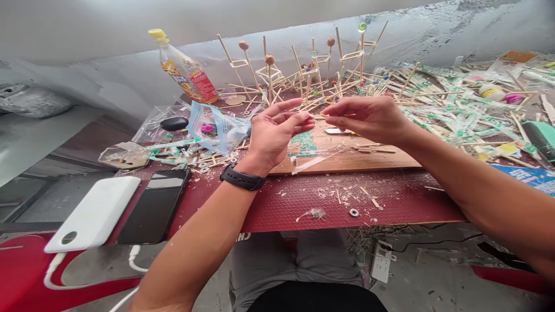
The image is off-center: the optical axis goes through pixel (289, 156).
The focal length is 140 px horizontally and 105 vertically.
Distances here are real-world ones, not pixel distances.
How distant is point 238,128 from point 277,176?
6.85 inches

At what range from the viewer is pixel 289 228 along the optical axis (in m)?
0.215

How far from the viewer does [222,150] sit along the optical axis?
294mm

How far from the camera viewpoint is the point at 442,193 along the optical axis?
22.8cm

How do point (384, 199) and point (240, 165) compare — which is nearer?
point (240, 165)

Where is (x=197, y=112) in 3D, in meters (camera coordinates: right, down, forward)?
(-0.205, -0.132, 0.306)

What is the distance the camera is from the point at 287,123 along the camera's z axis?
194mm

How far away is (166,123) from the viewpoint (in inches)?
13.72

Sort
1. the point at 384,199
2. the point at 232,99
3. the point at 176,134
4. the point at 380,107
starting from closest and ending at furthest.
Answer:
the point at 380,107
the point at 384,199
the point at 176,134
the point at 232,99

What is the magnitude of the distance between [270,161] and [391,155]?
0.755 feet

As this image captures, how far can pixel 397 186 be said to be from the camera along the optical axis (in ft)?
0.793

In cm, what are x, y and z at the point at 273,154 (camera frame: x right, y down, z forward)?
(-2.2, -0.6, 19.6)

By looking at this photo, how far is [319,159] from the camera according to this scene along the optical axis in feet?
0.870

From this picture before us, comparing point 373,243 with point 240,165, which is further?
point 373,243

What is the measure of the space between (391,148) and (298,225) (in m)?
0.255

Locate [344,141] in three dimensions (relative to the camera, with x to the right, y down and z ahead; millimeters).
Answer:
(117, -44, 288)

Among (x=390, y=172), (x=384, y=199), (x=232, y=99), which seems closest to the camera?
(x=384, y=199)

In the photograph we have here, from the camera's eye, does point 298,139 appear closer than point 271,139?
No

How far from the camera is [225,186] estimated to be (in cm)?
18.3

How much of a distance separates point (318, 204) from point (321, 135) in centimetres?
18.5

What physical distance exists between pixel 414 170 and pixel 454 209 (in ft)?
0.291

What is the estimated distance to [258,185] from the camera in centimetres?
19.9

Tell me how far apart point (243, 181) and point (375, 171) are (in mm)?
240
